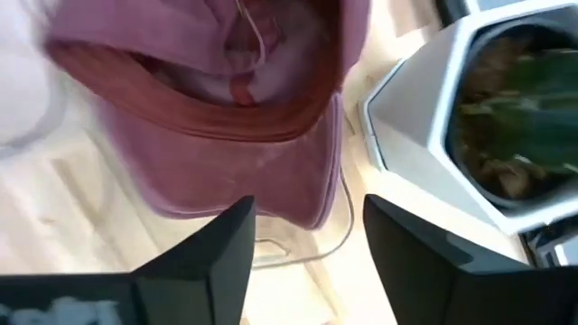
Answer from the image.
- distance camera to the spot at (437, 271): 6.3 centimetres
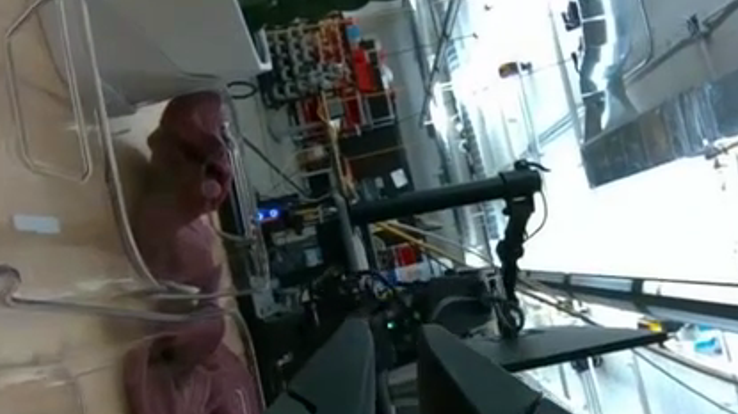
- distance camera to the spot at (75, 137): 38.6 centimetres
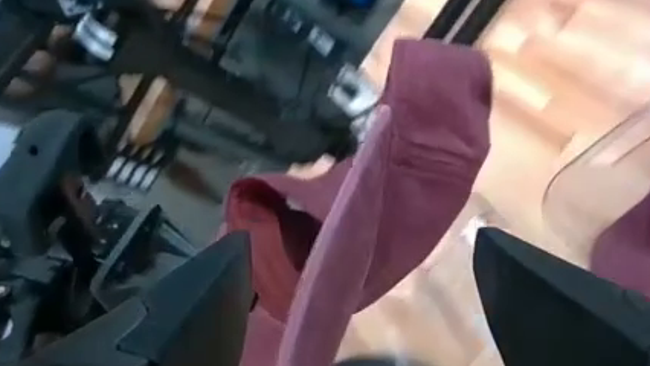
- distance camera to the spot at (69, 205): 24.6 centimetres
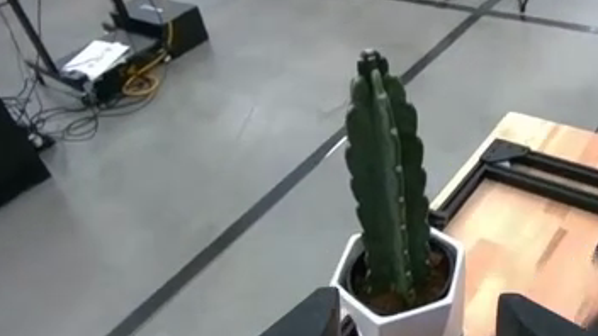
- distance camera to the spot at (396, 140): 45.1 centimetres
